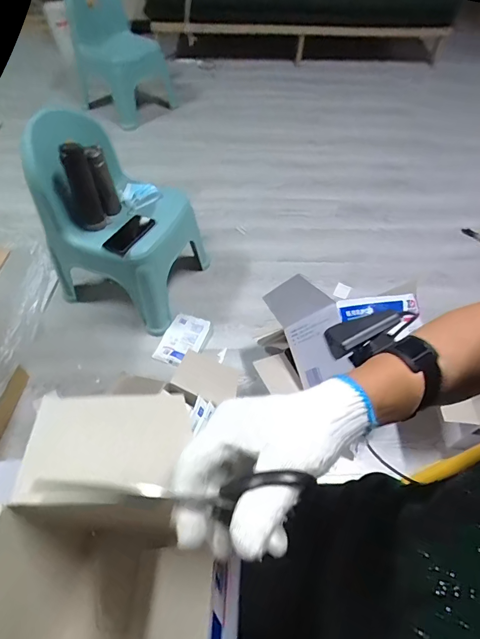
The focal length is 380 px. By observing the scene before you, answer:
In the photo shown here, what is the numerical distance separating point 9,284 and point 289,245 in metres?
1.188

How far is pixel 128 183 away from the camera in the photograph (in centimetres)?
122.1

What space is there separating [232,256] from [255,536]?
131.4 cm

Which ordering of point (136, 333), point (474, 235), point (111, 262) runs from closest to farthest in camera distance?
point (111, 262) < point (136, 333) < point (474, 235)

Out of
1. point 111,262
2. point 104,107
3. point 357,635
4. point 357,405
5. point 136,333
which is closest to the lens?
point 357,405

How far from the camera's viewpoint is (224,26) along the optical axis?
2.354 metres

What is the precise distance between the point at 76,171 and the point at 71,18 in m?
1.454

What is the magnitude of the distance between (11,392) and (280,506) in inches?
43.86

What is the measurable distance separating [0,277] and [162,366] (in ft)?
2.036

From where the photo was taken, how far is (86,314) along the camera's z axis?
1.307 m

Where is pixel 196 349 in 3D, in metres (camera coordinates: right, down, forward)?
(-0.146, 0.102, 1.261)

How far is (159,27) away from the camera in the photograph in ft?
7.419

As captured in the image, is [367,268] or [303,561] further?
[367,268]

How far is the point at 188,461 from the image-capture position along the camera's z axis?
0.256 m

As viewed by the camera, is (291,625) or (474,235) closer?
(291,625)

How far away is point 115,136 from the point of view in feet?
6.808

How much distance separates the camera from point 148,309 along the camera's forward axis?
1.190m

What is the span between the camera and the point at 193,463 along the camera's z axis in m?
0.256

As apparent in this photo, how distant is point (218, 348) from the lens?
4.337 ft

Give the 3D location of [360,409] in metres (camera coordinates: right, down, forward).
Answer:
(0.090, 0.068, 0.281)

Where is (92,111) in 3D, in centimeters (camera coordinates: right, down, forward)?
(-81.2, -114.9, 207.6)

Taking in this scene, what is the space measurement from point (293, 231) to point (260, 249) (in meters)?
0.182

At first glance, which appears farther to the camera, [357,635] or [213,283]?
[213,283]
